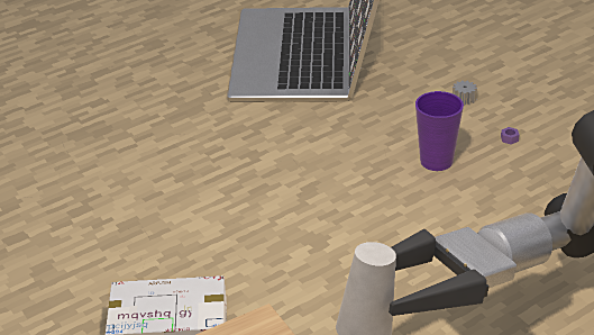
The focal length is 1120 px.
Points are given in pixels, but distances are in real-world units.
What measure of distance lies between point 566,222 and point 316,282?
34.4 cm

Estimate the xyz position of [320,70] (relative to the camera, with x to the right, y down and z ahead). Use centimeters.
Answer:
(4.1, -16.8, 194.2)

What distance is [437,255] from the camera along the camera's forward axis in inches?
54.42

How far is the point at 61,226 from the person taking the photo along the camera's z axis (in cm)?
164.5

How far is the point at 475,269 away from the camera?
4.392 feet

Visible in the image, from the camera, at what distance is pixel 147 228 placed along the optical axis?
1634 mm

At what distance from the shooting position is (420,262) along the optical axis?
4.531ft

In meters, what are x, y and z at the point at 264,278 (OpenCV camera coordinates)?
(-0.045, 0.152, 1.540)

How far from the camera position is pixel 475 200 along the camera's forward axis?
1661 mm

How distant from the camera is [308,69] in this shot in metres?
1.947

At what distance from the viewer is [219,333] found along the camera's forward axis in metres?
1.084

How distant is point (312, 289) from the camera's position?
1519mm

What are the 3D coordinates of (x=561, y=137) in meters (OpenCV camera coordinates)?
(0.419, -0.047, 1.780)
